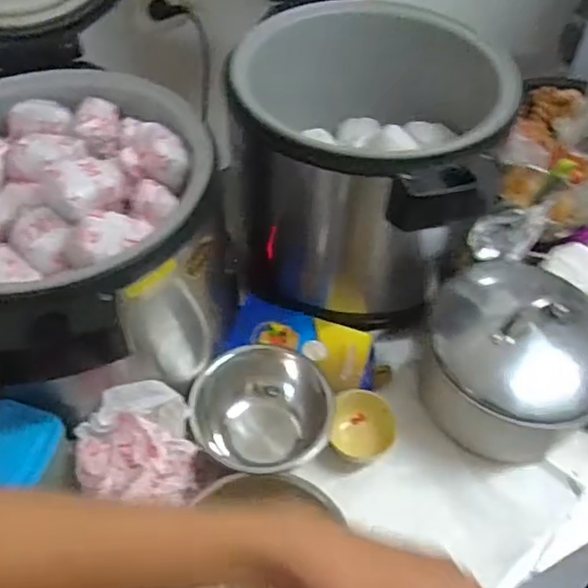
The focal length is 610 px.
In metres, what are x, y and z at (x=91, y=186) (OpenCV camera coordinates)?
(-0.205, -0.110, 0.612)

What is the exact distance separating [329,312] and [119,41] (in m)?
0.59

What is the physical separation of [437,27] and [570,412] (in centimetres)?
53.7

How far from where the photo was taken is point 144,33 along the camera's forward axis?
102.1 cm

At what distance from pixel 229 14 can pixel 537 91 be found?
0.60 metres

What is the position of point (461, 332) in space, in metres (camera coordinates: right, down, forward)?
(0.216, 0.049, 0.789)

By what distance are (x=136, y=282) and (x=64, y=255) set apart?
0.10 m

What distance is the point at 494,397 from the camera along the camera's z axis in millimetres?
768

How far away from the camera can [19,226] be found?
2.024 feet

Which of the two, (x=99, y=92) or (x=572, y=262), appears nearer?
(x=99, y=92)

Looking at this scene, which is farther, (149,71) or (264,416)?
(149,71)

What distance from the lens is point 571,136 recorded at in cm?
106.6

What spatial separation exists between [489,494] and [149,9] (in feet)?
2.90

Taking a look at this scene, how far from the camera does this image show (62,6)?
0.70 m

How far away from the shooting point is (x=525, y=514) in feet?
2.37

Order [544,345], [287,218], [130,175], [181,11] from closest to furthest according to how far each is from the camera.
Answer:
[130,175] → [544,345] → [287,218] → [181,11]

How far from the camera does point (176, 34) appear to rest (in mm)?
1039

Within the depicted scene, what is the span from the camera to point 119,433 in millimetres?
666

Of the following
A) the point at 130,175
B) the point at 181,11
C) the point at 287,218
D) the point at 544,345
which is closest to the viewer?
the point at 130,175

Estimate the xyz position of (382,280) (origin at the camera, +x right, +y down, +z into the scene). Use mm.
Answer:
(124, -19, 852)

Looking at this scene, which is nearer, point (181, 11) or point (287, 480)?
point (287, 480)

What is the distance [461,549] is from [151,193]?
1.738ft

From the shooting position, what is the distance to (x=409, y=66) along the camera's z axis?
34.74 inches
